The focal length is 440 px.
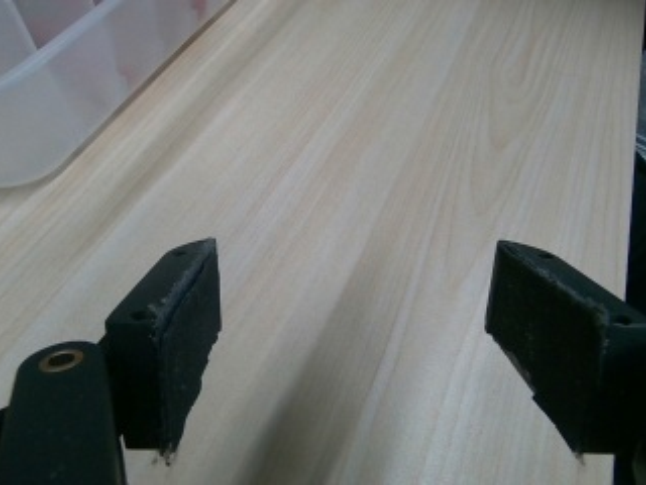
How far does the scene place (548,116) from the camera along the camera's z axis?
22.9cm

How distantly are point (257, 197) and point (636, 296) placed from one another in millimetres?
220

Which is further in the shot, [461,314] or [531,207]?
[531,207]

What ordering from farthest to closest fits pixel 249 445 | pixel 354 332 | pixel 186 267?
pixel 354 332
pixel 249 445
pixel 186 267

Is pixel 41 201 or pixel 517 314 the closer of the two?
pixel 517 314

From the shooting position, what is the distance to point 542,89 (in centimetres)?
23.9

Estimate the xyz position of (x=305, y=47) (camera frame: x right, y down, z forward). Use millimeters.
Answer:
(-9, -99, 222)

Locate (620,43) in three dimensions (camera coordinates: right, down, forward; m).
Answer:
(0.188, -0.126, 0.277)

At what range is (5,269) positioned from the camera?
141 millimetres

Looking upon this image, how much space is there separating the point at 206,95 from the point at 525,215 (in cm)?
15.0

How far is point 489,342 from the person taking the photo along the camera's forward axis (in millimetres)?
159

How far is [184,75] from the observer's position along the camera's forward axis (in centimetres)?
19.7

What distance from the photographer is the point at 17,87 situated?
4.61 inches

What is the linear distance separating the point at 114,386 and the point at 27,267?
101mm

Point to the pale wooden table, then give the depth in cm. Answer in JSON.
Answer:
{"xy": [412, 130], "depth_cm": 20.6}

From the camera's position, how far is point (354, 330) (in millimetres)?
153

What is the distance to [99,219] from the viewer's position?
15.5 centimetres

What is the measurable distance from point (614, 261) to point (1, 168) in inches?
9.28
